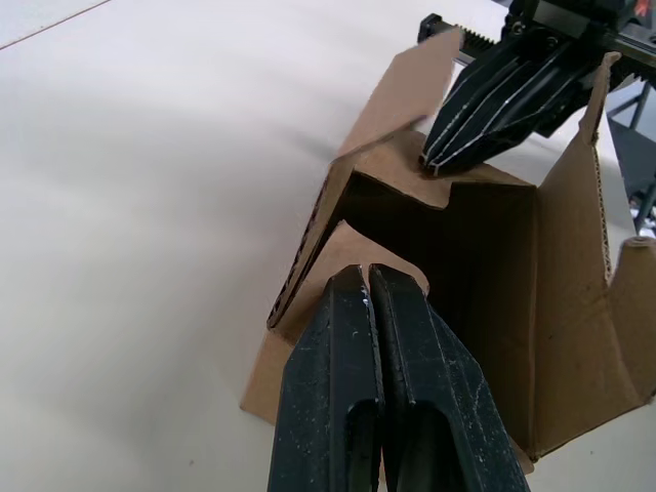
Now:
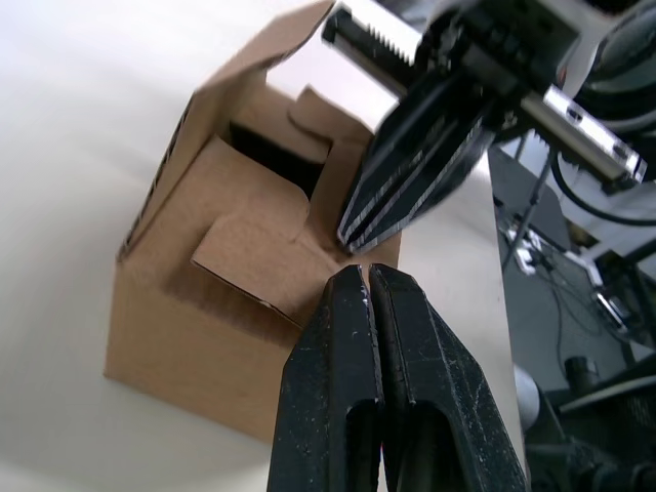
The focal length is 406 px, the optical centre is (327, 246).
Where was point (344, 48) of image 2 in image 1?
[468, 61]
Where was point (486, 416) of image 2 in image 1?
on the gripper
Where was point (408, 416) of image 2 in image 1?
on the gripper
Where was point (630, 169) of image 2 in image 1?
out of view
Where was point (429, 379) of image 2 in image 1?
on the gripper
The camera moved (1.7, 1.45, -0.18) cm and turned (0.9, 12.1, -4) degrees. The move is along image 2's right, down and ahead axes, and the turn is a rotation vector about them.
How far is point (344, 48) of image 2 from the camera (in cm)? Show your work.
Match in image 1: (468, 61)
Lens distortion: small
With the camera's turn undone = (468, 61) rotated by (-0.9, -12.1, 4) degrees = (388, 85)
Disparity in x = 388 - 344 = 44 px
Pixels from centre = 388 - 327 = 61 px
Depth = (focal length * move right - pixels from centre * move ahead) / disparity = (406 * 1.7 - 61 * (-0.18)) / 44 = (690.2 - (-10.98)) / 44 = 701.18 / 44 = 15.9 cm
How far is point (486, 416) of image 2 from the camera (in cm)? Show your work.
Match in image 1: it moves with the camera, so can't triangulate
Estimated depth ≈ 5.7 cm
